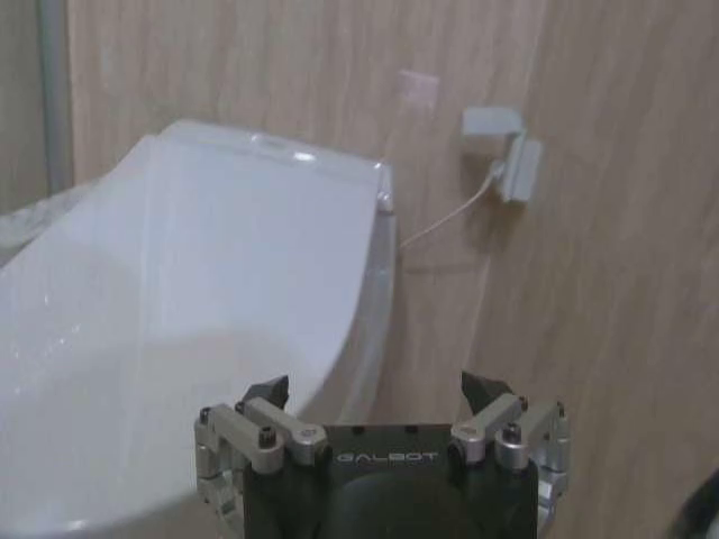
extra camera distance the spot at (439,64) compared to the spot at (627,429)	41.4 centimeters
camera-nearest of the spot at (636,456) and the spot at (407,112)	The spot at (636,456)
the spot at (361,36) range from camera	79.3 centimeters
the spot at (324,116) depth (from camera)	82.2 centimeters
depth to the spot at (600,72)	53.7 centimeters
